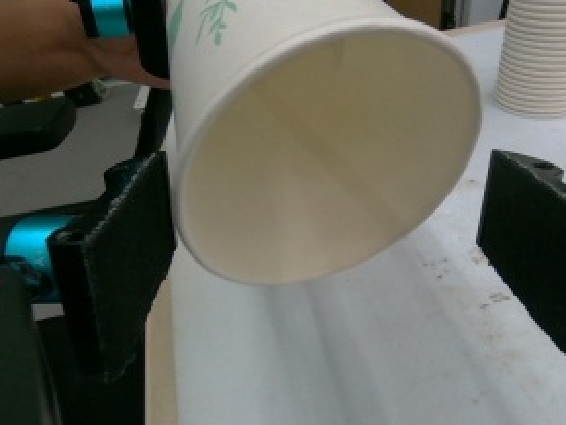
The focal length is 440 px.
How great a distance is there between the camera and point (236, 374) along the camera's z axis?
0.670ft

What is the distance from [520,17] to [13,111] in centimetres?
44.6

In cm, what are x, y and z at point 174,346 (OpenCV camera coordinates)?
(-5.4, 6.7, 22.2)

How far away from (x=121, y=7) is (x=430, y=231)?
20.5 centimetres

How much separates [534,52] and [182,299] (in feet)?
1.06

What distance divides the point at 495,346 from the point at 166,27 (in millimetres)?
186

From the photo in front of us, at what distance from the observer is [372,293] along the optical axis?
0.766 feet

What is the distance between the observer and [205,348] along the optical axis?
218mm

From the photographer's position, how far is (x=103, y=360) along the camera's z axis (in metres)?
0.08

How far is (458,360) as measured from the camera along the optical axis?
0.20 metres

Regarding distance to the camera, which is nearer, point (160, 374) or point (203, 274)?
point (160, 374)

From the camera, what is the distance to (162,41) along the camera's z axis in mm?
121

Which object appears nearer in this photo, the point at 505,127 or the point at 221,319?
the point at 221,319

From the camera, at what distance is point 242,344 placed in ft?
0.71

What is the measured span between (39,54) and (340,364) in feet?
0.88

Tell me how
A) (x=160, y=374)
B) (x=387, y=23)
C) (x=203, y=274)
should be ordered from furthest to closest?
(x=203, y=274)
(x=160, y=374)
(x=387, y=23)

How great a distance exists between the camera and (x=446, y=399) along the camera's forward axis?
7.16 inches

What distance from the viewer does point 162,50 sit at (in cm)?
12.3

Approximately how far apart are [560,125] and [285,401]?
0.31m

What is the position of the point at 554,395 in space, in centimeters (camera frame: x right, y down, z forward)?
(11.0, 7.4, 17.7)

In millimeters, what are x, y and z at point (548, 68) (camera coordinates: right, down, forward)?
(210, -114, 343)

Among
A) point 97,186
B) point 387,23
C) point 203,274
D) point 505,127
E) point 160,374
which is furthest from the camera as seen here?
point 97,186

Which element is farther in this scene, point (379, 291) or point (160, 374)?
point (379, 291)
